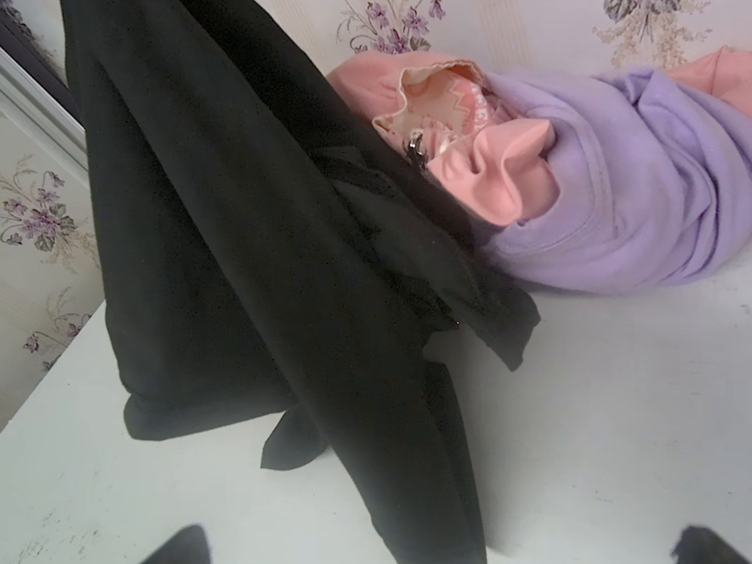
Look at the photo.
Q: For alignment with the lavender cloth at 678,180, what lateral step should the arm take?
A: Around 5.5 inches right.
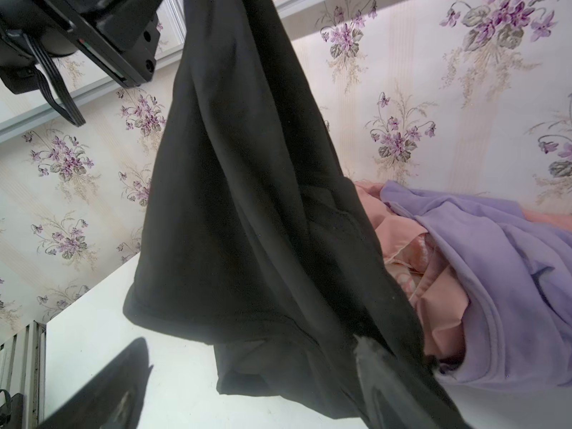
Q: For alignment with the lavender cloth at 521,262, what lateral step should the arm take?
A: Around 11.5 inches right.
